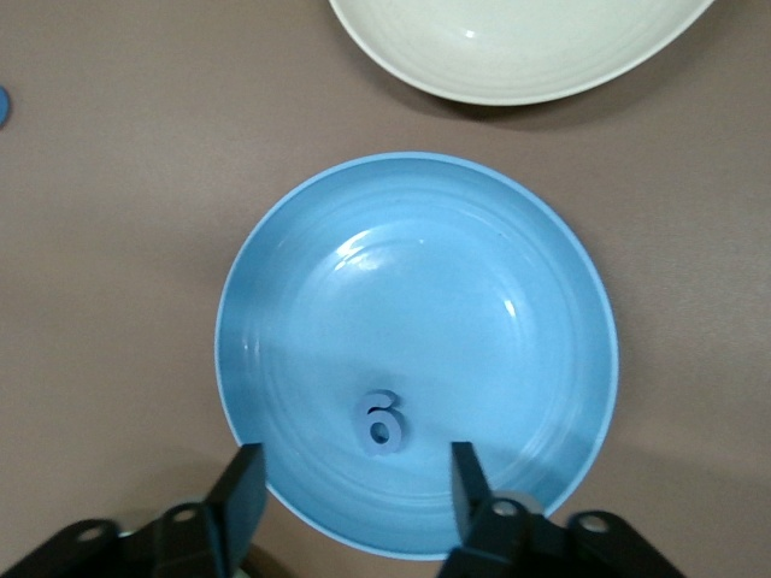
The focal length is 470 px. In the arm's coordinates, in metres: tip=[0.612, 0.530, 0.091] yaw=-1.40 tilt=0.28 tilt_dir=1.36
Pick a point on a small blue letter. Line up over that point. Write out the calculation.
Small blue letter: pixel (380, 423)
Spot straight below the gripper: (412, 395)
Offset right in the picture ≈ -0.018 m
Offset up in the picture ≈ -0.015 m
Picture right, in the arm's axes = (cos(yaw), sin(yaw)) = (cos(-1.40), sin(-1.40)) = (0.170, -0.985)
Picture up, in the arm's axes = (-sin(yaw), cos(yaw)) = (0.985, 0.170)
Move = offset right * picture right + offset up * picture up = -0.018 * (0.170, -0.985) + (-0.015) * (0.985, 0.170) = (-0.018, 0.015) m
Target = tip + move = (0.612, 0.530) + (-0.018, 0.015) = (0.594, 0.545) m
Distance to move = sqrt((-0.018)^2 + 0.015^2) = 0.023 m
Lined up before moving (within 0.02 m)? 0.023 >= 0.02, so no
